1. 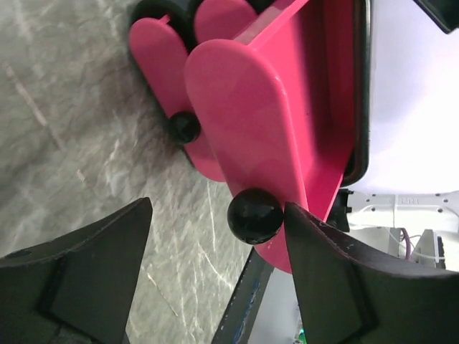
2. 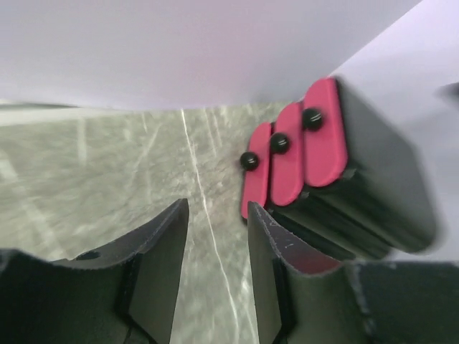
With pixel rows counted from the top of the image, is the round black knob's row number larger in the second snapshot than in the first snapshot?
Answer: no
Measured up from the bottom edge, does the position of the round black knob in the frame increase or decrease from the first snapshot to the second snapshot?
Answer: increase
